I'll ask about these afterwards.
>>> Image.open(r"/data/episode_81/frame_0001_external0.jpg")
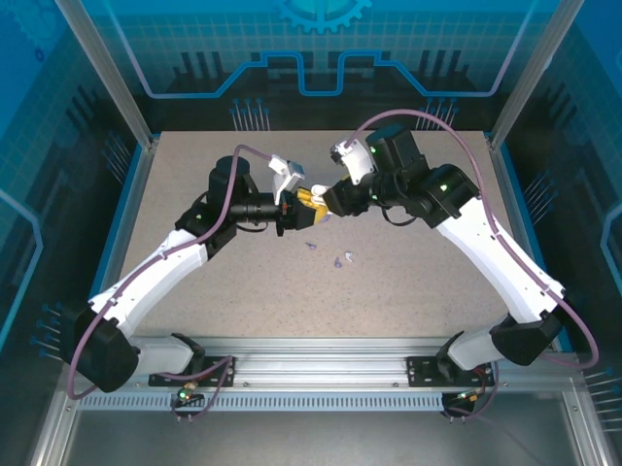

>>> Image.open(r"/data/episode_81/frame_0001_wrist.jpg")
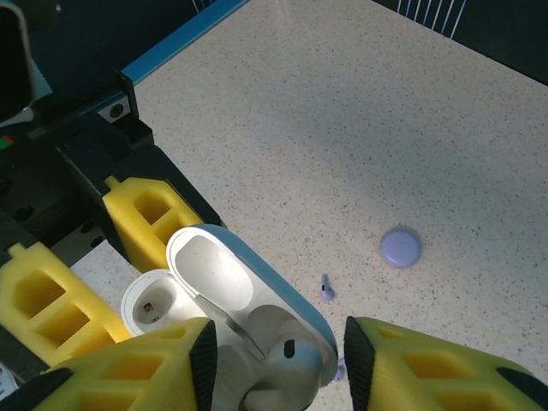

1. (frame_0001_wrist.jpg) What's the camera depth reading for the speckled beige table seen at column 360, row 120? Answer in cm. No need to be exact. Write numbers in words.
fifty-two centimetres
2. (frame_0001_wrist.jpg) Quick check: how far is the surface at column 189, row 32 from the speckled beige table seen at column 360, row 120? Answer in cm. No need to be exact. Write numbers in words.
forty-one centimetres
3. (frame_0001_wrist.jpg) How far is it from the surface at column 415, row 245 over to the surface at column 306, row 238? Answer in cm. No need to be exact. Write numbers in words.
fourteen centimetres
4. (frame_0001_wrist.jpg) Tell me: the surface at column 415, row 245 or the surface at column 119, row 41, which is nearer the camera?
the surface at column 415, row 245
